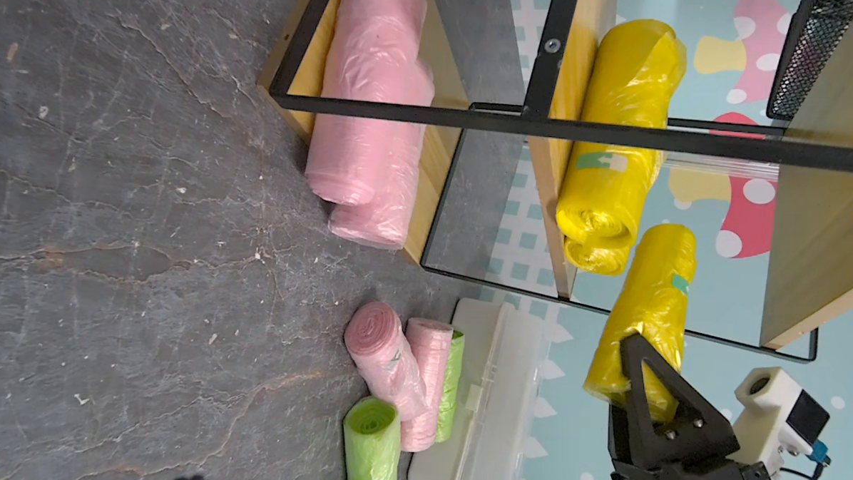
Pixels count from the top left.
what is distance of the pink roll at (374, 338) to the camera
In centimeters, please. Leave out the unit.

41.9

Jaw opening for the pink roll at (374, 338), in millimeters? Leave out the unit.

51

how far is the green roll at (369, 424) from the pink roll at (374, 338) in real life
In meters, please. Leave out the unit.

0.096

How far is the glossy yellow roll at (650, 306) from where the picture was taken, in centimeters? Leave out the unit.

36.5

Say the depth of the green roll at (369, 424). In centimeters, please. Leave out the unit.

46.1

